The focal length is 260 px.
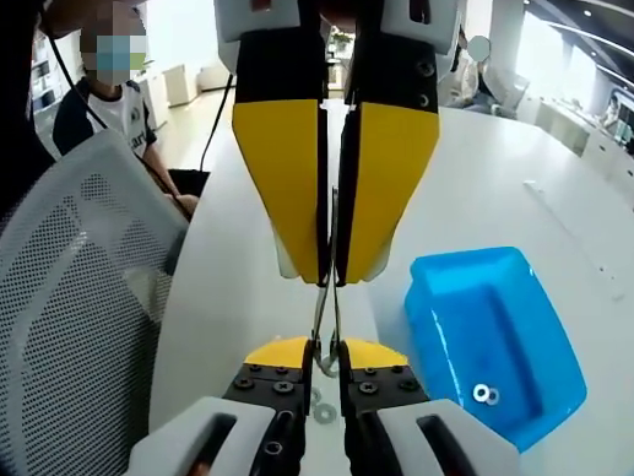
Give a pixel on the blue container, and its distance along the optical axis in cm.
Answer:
(511, 315), 18.9 cm

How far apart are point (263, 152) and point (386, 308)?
196 mm

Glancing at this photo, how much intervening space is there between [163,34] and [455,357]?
4900 mm

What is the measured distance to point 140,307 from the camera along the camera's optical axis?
0.686ft

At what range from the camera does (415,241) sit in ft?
0.906

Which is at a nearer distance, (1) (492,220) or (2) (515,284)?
(2) (515,284)

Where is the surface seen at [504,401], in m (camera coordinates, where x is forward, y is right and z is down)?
(0.139, 0.150, 0.139)

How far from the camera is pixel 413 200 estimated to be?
32.9 centimetres

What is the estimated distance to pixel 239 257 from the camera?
0.858 ft

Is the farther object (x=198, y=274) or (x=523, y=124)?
(x=523, y=124)

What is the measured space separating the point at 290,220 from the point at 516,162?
0.616m

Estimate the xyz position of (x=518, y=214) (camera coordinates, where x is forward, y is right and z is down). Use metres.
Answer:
(0.311, 0.309, -0.032)

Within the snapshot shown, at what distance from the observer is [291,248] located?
0.065 m

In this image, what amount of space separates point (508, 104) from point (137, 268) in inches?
102.17

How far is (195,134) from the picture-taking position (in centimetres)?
230.9

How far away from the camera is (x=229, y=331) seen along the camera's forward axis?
20.1 centimetres

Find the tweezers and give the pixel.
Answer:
(325,315)

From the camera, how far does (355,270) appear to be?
6.7cm

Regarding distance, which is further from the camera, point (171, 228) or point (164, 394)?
point (171, 228)
